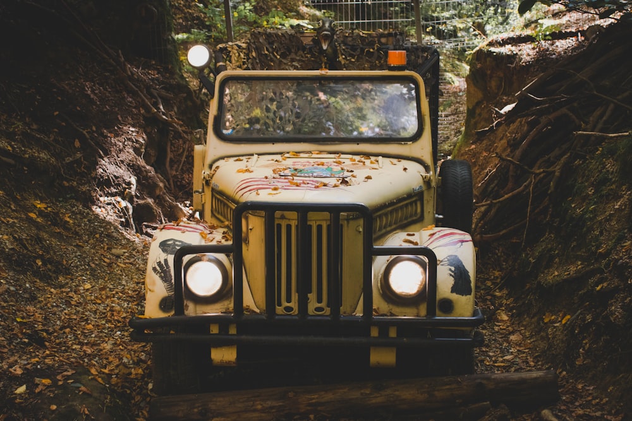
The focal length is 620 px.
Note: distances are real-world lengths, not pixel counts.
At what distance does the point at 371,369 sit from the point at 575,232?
2236mm

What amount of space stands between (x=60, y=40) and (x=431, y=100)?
5.67 meters

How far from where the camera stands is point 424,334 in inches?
141

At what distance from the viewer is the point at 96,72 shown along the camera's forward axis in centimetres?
879

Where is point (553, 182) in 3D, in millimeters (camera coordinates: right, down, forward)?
(2233, -268, 5875)

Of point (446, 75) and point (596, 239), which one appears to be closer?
point (596, 239)

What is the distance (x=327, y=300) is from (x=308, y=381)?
983 mm

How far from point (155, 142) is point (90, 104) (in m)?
1.08

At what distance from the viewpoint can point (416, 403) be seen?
145 inches

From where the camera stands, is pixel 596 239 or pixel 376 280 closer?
pixel 376 280

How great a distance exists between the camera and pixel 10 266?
16.8 feet

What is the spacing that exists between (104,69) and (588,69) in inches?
252

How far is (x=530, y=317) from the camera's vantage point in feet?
16.6

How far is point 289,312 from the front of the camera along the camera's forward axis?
3.52 m

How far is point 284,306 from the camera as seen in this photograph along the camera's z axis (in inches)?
138

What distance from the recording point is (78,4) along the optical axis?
30.0 ft

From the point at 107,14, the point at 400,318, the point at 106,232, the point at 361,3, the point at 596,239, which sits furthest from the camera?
the point at 361,3

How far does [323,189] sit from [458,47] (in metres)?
10.6

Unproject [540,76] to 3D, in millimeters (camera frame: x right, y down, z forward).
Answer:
(2610, -1556, 7254)

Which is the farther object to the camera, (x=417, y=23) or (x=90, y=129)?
(x=417, y=23)

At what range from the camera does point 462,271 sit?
11.7ft

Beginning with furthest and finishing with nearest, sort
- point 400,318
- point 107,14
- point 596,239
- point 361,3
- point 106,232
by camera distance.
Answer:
1. point 361,3
2. point 107,14
3. point 106,232
4. point 596,239
5. point 400,318

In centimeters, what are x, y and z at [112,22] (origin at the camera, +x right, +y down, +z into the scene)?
(-307, -284, 941)
